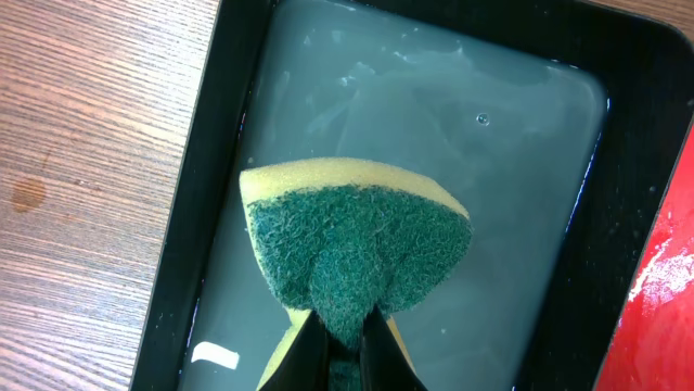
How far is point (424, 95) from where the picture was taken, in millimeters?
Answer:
Roughly 173 mm
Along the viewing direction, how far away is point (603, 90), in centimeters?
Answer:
Roughly 17.1 cm
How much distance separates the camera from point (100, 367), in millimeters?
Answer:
Roughly 189 mm
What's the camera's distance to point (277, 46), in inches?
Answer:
Roughly 6.8 in
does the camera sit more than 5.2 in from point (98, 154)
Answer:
Yes
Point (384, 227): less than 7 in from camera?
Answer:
Yes
